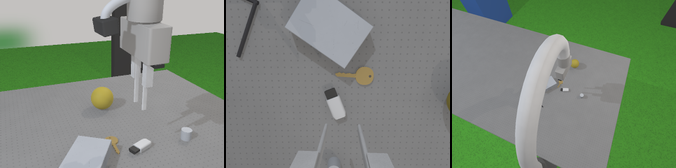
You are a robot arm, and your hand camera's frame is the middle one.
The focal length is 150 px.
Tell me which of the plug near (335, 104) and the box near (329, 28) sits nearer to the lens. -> the box
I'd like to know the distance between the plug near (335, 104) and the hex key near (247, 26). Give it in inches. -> ~6.7 in
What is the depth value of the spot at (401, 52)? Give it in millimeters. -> ~223 mm
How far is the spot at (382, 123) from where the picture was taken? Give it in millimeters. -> ~241 mm
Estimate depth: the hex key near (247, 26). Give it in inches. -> ~8.3 in
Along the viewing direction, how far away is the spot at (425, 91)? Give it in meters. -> ~0.233 m
